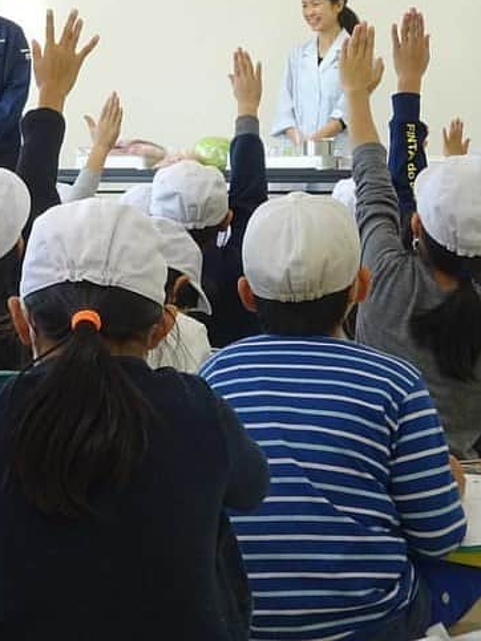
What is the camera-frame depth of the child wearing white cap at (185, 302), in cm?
238.7
